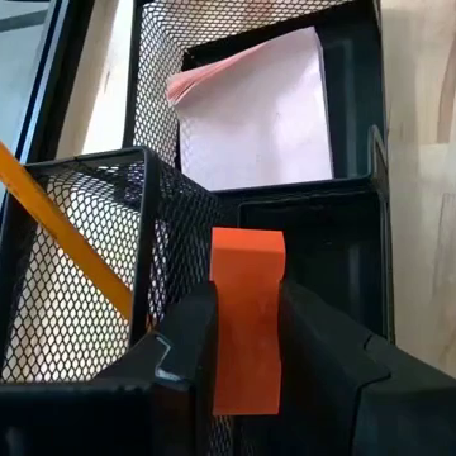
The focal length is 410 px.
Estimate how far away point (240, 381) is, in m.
0.100
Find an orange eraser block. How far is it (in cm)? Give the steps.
Pixel: (247, 264)
Edge pixels: (247, 229), (247, 413)
Span in pixels = 413 - 229 = 184 px
Actual span ~ 4.5 cm
Depth = focal length * actual span / span in pixels = 410 * 4.5 / 184 = 10.0 cm
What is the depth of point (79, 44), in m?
0.280
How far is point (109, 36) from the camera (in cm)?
27.2
